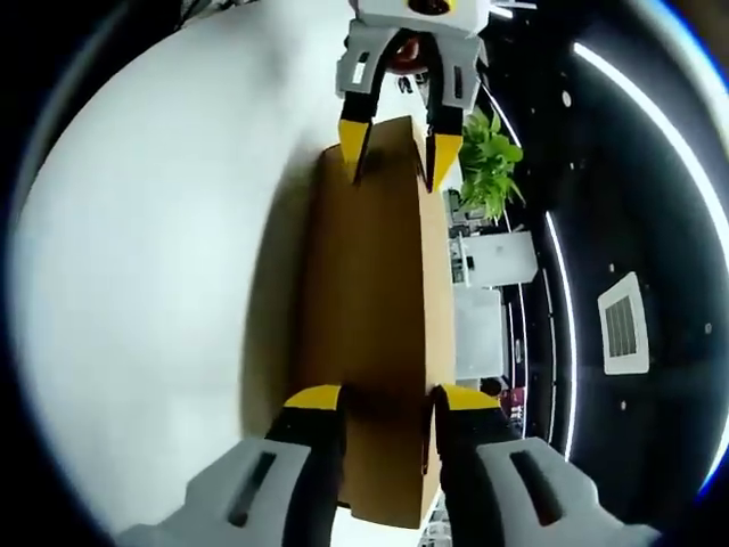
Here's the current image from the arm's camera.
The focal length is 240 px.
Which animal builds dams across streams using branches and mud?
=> The beaver
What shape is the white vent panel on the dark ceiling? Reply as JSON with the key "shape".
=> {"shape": "rectangular"}
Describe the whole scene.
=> Two grippers with yellow-tipped fingers are positioned at opposite ends of a brown cardboard box on a white surface. A leafy green plant and some white objects are in the background. The view is turned sideways, with a dark ceiling and long strip lights on the right.
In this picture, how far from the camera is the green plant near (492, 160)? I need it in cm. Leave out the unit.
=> 59.5
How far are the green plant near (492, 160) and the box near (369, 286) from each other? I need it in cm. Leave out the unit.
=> 67.2
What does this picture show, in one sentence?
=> A wide-angle, sideways view shows two yellow-tipped grippers at either end of a brown cardboard box on a white surface.
